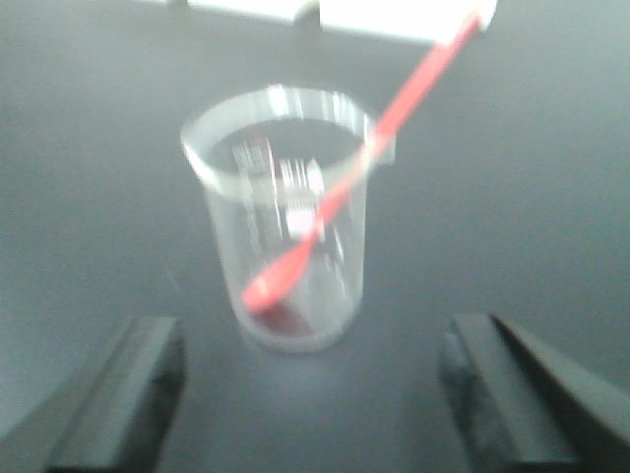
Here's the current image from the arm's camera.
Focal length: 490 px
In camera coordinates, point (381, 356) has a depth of 18.8 cm.
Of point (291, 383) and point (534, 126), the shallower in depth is point (291, 383).
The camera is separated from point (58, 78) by 38.5 cm.
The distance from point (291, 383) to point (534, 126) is 23.1 cm.
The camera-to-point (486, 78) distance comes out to 36.3 cm.
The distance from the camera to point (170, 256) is 23.2 cm.
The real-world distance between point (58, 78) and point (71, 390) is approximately 36.8 cm.
